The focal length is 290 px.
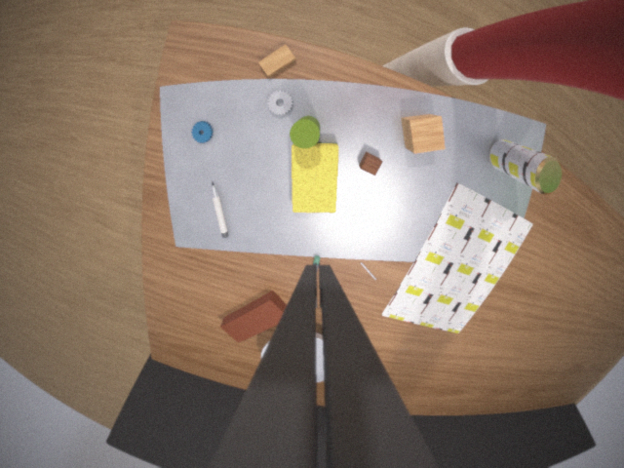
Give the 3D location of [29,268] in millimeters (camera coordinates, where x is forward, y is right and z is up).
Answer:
(1538, -2282, -280)

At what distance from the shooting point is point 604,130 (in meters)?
0.951

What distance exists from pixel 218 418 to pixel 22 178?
77.13 inches

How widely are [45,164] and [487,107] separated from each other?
6.665ft

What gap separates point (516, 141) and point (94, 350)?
2.954m

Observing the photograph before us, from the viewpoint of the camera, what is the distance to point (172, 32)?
0.338 meters

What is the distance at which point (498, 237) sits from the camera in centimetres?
47.3

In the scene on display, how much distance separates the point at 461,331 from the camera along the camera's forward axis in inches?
22.94

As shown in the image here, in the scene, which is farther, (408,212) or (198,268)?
(198,268)

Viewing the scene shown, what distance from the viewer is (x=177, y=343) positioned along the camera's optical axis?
0.635 meters

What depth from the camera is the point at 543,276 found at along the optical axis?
512mm

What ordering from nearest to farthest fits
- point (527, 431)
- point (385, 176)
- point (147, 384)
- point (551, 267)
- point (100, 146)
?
1. point (385, 176)
2. point (551, 267)
3. point (147, 384)
4. point (527, 431)
5. point (100, 146)

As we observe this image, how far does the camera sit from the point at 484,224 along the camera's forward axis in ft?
1.520

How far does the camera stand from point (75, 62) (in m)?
0.927

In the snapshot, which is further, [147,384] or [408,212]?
[147,384]

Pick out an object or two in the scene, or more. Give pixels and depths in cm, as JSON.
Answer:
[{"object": "cylinder", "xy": [305, 132], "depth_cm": 33.0}, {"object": "sponge", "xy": [315, 177], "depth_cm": 41.2}, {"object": "marker", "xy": [219, 213], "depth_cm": 46.1}, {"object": "gear", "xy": [275, 98], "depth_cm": 38.0}, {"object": "block", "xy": [370, 164], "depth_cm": 40.3}]

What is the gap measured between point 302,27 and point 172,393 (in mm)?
1284

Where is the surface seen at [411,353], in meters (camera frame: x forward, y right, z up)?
(0.616, 0.235, -0.281)
